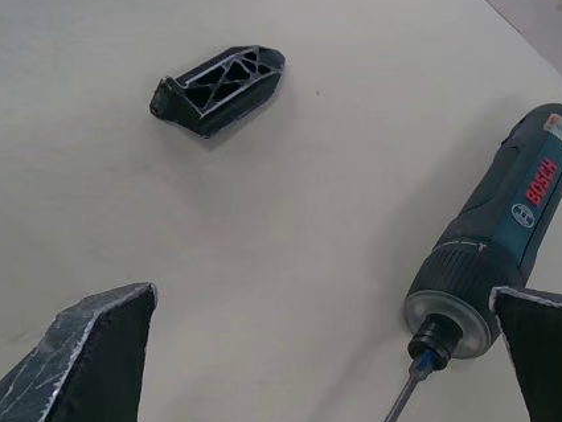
Query: What's the range from the camera to the surface at 196,48? Tell me briefly.
Result: Looks like 23.8cm.
Query: Depth-wise, which is further back, the surface at 422,355 or the surface at 530,106? Tell me briefly.
Result: It would be the surface at 530,106.
Query: Depth-wise, which is further back, the surface at 475,31 or the surface at 91,44? Tell me briefly.
Result: The farther one is the surface at 475,31.
Query: In three-dimensional space, how far apart are the surface at 196,48 and the surface at 266,146? Tell me briefly.
Result: Looks like 5.7cm.
Query: Guess how far the surface at 266,146 is from the lens. Tell me briefly.
Result: 22.4cm from the camera.
Query: So how far away from us is the surface at 139,294 in this picture? Tell me briefly.
Result: Estimated at 9.3cm.
